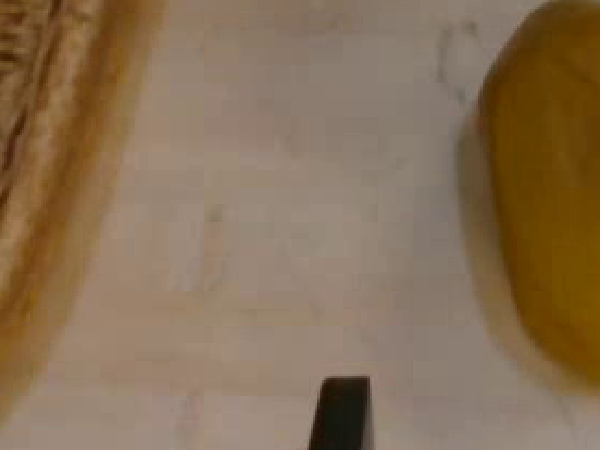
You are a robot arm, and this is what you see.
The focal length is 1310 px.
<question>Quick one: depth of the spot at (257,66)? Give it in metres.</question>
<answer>~0.354 metres</answer>
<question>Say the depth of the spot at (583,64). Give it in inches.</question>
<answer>~11.2 inches</answer>
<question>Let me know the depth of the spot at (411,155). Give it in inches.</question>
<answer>~13.3 inches</answer>
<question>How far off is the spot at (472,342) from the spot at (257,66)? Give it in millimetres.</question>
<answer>~96 millimetres</answer>
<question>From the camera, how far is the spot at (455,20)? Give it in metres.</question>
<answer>~0.346 metres</answer>
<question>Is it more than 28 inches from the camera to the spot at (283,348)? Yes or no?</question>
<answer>no</answer>
